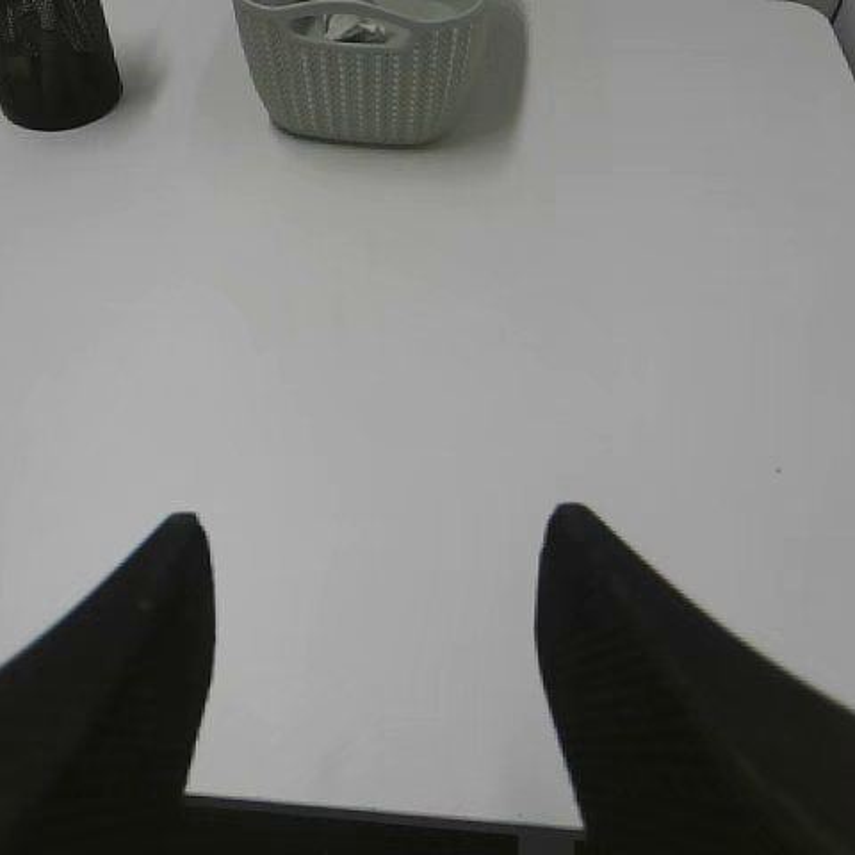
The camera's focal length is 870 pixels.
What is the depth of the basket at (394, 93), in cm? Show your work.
True size ≈ 13.0 cm
Edge pixels: (252, 73), (476, 73)
Size in pixels = 476 − 252 = 224 px
Depth = focal length × true size ÷ size in pixels = 870 × 13.0 ÷ 224 = 50.5 cm
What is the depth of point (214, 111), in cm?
55.6
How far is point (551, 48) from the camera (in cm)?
59.8
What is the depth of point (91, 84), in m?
0.537
